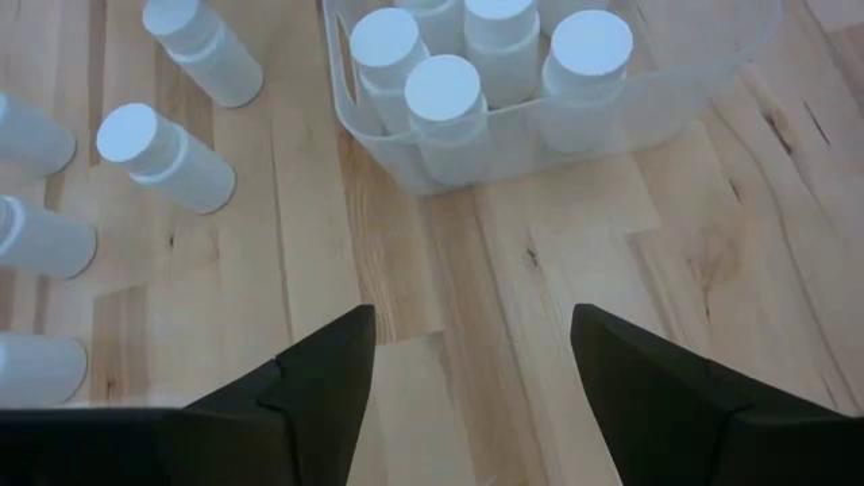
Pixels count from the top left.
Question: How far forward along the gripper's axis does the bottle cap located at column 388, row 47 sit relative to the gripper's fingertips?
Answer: Looks like 13.9 centimeters.

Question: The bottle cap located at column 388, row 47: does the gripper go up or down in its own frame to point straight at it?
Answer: Shift up.

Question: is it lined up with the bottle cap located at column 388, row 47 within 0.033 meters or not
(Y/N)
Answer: N.

